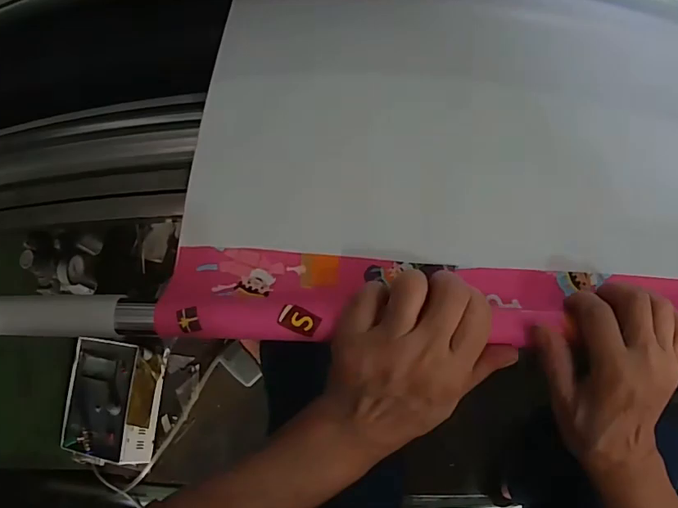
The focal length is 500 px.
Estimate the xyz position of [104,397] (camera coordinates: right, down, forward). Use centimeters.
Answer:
(-43.0, 23.7, 80.9)

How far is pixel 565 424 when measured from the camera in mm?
276

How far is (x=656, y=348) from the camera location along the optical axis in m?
0.25

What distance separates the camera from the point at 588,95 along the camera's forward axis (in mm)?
354

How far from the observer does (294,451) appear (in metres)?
0.29

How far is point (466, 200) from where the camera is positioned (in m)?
0.34

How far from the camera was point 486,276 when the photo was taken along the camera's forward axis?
0.32 metres

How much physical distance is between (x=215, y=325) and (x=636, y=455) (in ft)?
0.91

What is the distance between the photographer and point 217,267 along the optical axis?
13.14 inches

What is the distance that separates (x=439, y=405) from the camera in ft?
0.91

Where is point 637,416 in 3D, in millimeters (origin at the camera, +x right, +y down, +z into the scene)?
(179, 93, 252)

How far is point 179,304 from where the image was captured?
305 mm

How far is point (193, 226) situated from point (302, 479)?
7.33 inches

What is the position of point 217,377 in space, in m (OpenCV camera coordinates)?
(-0.236, 0.229, 0.925)
